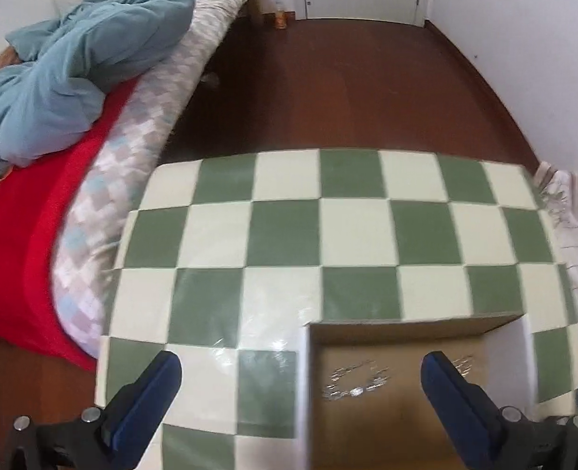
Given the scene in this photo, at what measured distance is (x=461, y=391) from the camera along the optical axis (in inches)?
2.77

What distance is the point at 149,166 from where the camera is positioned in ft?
1.433

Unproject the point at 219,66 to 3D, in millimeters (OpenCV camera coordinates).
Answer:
(-395, -958, 1397)

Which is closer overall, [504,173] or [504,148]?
[504,173]

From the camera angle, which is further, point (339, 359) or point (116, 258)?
point (116, 258)

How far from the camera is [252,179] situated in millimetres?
343

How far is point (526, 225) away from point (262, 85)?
1.264 m

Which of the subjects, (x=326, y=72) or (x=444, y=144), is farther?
(x=326, y=72)

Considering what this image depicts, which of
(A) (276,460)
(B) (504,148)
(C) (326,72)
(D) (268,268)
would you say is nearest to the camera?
(A) (276,460)

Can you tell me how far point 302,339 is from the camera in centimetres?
17.9

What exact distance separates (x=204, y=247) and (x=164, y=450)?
0.219m

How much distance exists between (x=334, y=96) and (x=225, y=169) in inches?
39.00

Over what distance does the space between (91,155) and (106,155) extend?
27 millimetres

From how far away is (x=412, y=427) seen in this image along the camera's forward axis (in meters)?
0.196

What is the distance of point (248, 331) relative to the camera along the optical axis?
0.841 feet

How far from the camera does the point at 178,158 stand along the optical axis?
103.9 cm

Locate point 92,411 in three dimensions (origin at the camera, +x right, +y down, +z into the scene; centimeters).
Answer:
(-6.1, 5.1, 6.0)

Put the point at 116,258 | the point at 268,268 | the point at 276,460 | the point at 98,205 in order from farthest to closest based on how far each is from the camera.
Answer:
the point at 98,205 > the point at 116,258 > the point at 268,268 > the point at 276,460

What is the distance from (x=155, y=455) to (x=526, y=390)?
34.1cm

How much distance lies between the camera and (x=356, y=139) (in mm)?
1004

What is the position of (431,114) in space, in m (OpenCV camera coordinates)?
(0.601, -0.539, 1.066)

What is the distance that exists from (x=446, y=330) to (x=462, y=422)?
0.530ft

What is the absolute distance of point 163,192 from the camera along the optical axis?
35.3cm
